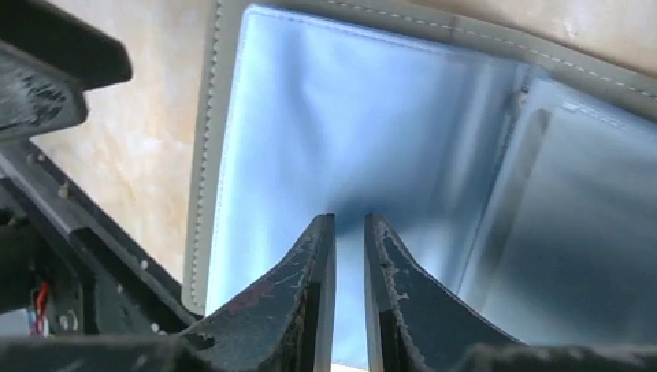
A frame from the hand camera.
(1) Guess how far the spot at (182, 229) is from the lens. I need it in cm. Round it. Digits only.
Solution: 28
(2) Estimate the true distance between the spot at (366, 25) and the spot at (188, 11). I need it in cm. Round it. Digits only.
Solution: 13
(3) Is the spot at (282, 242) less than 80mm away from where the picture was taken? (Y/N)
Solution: N
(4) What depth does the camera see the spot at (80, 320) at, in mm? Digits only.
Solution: 393
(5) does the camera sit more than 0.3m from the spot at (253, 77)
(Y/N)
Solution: N
